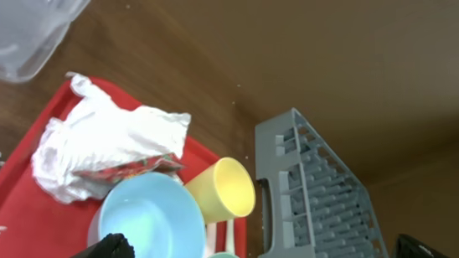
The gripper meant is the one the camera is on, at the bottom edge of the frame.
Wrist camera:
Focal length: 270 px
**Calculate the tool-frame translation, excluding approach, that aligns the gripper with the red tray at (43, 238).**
18.5 cm left, then 9.4 cm down

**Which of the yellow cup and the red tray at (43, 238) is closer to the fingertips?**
The red tray

